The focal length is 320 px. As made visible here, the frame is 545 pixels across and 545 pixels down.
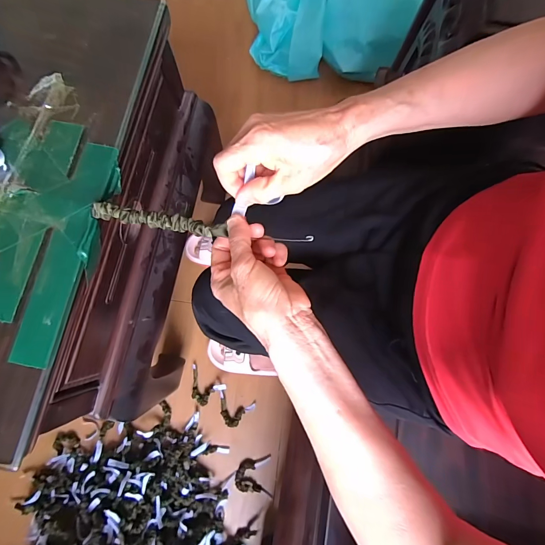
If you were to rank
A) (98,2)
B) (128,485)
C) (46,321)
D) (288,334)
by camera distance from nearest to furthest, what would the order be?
(288,334) → (46,321) → (98,2) → (128,485)

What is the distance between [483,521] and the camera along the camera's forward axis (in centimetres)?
44.7

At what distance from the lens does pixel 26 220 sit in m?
0.325

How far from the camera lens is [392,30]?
87.2 cm

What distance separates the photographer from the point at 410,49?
1.586ft

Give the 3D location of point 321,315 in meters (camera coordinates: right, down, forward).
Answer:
(0.061, 0.054, 0.413)

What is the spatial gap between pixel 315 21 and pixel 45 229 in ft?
3.247

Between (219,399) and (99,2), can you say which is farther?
(219,399)

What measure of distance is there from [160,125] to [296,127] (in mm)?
312

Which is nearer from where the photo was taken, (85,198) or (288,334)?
(288,334)

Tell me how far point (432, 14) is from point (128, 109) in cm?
42.8

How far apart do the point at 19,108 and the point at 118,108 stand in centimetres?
11.7

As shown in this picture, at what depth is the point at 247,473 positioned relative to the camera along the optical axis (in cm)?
83.9

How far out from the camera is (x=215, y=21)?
100.3cm

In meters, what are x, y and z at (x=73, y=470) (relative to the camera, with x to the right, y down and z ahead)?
(-0.497, 0.491, 0.787)

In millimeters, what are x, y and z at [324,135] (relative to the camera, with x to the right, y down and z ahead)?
(40, -110, 248)

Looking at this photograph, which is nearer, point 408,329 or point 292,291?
point 292,291

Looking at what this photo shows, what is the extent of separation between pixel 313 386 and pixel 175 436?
738 mm

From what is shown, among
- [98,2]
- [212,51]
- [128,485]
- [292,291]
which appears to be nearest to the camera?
[292,291]

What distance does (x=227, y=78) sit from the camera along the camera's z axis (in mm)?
1081

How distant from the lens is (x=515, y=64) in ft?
0.823

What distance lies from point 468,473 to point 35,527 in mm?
938

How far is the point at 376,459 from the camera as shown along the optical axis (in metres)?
0.245
